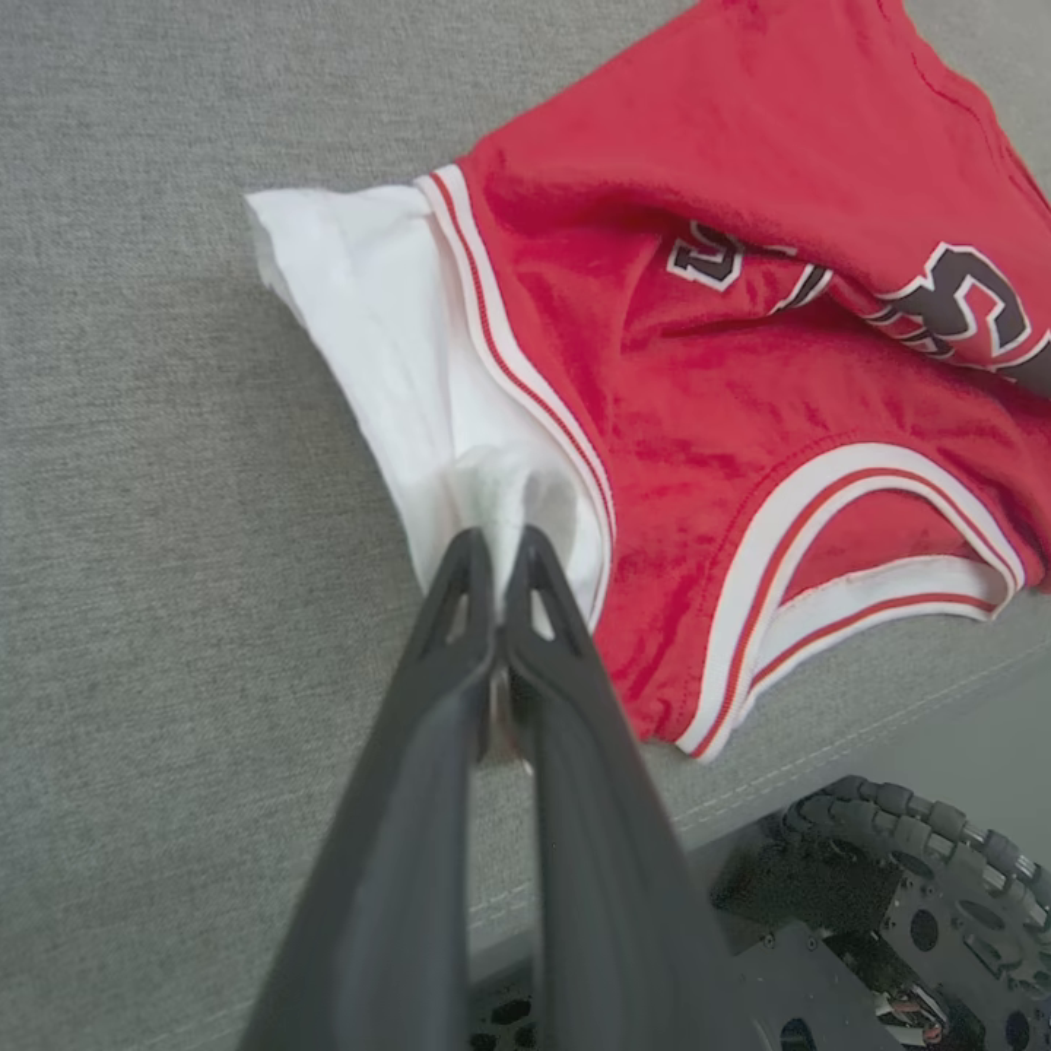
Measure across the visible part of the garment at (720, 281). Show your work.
Actual size ≈ 21.0 cm
Edges: (616, 59), (880, 622)
Size in the image = √((880 - 616)² + (622 - 59)²) = 622 px
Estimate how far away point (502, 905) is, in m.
0.18
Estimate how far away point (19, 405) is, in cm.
15.3
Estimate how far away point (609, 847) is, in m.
0.06
